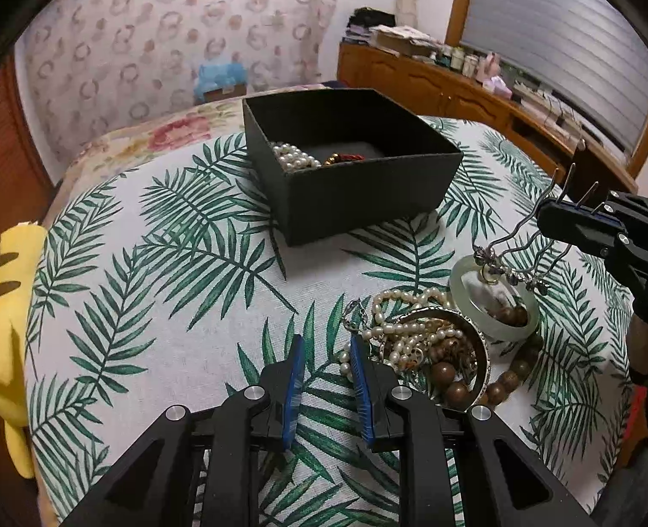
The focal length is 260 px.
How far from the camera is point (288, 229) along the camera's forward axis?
0.493 feet

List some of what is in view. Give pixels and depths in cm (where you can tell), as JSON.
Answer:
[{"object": "table", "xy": [167, 295], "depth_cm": 13.7}, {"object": "pale green bangle", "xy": [496, 303]}, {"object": "wavy metal hairpin", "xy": [517, 275]}, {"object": "black box", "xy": [364, 197], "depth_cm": 15.2}]

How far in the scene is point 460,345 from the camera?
116 millimetres

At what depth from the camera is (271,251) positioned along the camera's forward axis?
6.36 inches

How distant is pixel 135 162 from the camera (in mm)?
722

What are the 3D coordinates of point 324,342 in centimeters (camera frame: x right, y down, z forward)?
(0.0, 4.0, 13.0)

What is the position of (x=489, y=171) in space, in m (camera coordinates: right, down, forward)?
(0.201, -0.115, 0.261)

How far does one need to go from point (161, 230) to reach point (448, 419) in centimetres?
20.1

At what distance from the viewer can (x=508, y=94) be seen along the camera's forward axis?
93.4 centimetres

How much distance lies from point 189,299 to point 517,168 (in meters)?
0.425

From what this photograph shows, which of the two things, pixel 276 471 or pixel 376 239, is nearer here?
pixel 276 471

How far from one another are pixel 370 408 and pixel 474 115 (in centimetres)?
150.3

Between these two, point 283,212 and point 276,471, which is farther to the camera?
point 283,212

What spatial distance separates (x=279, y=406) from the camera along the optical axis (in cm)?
7.3

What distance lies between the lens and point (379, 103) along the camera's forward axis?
0.701 feet

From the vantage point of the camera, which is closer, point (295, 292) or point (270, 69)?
point (295, 292)

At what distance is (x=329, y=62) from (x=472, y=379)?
93.61 inches

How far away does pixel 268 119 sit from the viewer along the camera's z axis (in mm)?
203
